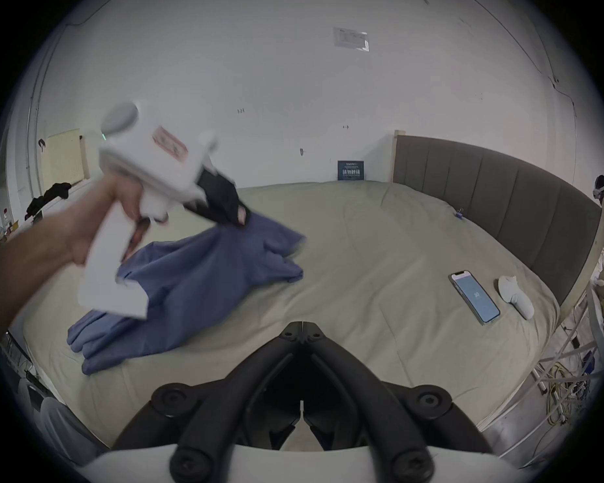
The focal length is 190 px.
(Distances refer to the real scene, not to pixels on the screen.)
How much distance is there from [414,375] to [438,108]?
1.58 m

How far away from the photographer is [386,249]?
421 mm

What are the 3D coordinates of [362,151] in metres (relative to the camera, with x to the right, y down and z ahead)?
(0.375, -0.563, 1.032)

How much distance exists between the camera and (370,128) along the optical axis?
3.144 feet

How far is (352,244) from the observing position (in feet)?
1.46

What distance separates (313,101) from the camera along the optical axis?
85.8 centimetres

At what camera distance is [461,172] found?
0.50 m

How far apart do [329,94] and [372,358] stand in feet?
3.90

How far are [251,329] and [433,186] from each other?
880mm

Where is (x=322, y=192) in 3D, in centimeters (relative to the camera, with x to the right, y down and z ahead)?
(9.4, -22.5, 82.5)

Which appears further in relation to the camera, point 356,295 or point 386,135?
point 386,135

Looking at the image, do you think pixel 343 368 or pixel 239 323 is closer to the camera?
pixel 343 368

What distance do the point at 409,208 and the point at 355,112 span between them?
0.71 m

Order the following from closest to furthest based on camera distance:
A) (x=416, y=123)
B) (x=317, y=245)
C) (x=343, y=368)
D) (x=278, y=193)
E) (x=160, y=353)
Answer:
(x=343, y=368)
(x=160, y=353)
(x=317, y=245)
(x=278, y=193)
(x=416, y=123)

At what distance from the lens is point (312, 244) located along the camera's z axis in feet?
1.50

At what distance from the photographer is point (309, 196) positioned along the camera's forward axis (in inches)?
30.63

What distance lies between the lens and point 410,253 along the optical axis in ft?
1.30

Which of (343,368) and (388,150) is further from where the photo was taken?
(388,150)

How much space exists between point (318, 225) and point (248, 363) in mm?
487

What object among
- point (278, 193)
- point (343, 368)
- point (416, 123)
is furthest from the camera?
point (416, 123)

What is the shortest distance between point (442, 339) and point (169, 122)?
4.864 feet

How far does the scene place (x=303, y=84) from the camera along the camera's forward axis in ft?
2.62

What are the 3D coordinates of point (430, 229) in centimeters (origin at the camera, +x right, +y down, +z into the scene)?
(39.3, -3.9, 47.9)
